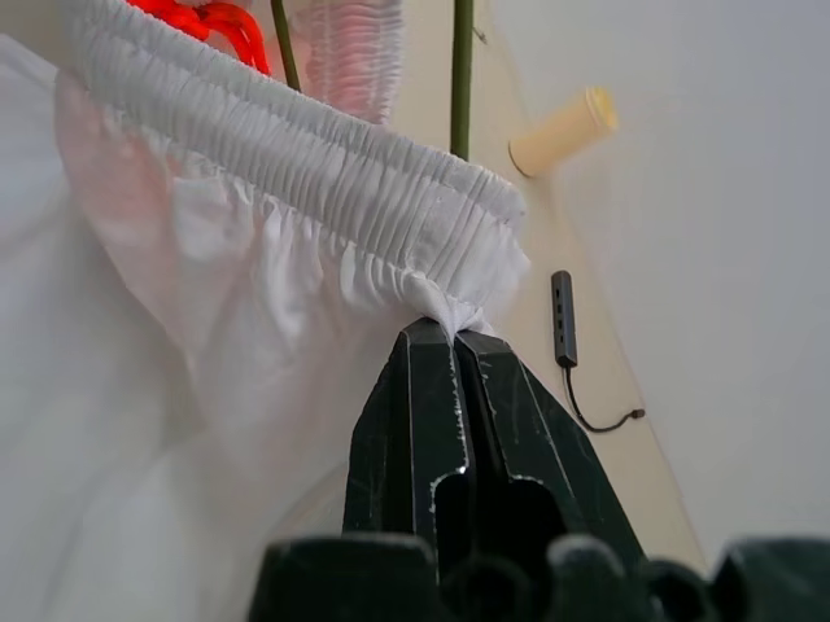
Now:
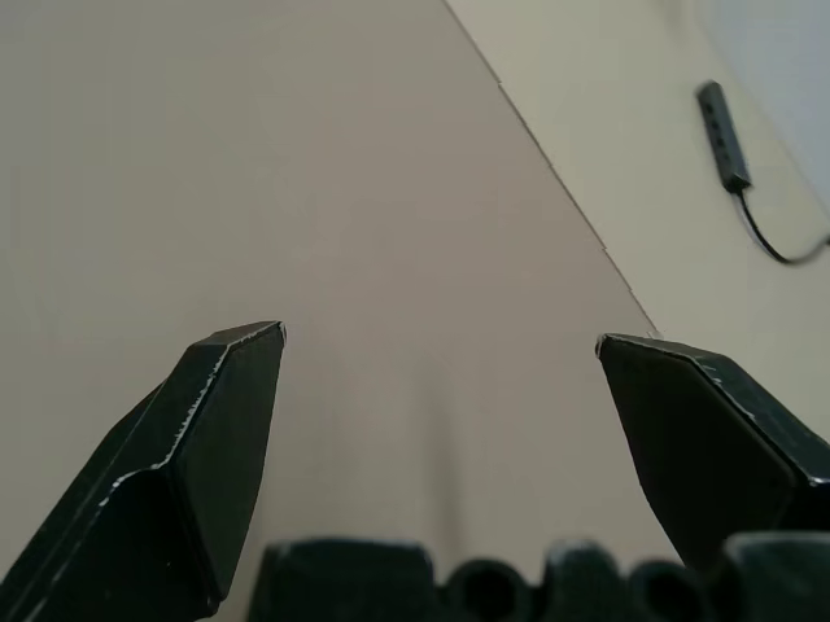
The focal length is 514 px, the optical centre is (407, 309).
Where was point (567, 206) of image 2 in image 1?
hidden
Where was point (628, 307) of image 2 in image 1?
hidden
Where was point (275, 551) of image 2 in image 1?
on the gripper
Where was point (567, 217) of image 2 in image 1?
hidden
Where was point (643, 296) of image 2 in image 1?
hidden
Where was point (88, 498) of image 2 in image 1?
on the gripper
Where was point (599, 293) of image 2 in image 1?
hidden
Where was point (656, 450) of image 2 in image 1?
on the gripper
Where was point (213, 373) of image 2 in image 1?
on the gripper
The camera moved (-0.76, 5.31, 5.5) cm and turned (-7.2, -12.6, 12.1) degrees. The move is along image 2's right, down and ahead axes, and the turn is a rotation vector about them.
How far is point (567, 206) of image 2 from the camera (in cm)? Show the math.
In image 1: hidden, so can't triangulate
Depth ≈ 29.6 cm
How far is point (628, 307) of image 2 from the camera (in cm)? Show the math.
In image 1: hidden, so can't triangulate
Depth ≈ 28.9 cm
